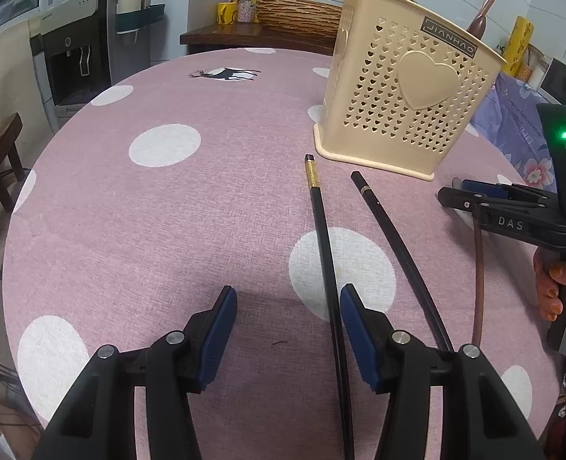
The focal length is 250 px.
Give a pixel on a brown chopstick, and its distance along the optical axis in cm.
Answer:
(479, 271), 16.0 cm

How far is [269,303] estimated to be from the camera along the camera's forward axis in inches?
5.10

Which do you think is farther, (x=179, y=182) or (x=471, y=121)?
(x=471, y=121)

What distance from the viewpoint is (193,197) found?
166mm

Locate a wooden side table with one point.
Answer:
(248, 36)

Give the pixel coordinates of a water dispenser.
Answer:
(82,60)

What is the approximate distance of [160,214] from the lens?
15.3cm

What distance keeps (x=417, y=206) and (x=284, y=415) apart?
19.2cm

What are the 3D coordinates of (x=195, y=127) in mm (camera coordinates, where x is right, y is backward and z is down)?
(-87, -220, -101)

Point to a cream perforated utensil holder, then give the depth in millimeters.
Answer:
(406,84), 147 millimeters

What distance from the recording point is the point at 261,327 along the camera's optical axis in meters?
0.121

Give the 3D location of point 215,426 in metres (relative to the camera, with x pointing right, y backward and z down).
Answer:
(-0.032, -0.086, 0.092)

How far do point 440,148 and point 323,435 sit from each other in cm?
24.4

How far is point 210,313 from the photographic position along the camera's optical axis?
0.095 m

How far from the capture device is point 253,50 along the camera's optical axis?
0.432 m

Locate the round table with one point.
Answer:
[167, 218]

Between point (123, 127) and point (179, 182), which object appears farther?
point (123, 127)

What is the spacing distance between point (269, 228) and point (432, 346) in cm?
13.1

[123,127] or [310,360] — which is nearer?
[310,360]

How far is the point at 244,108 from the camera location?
0.254 meters

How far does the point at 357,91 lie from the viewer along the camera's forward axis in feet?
0.528

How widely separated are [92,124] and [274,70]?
0.967ft
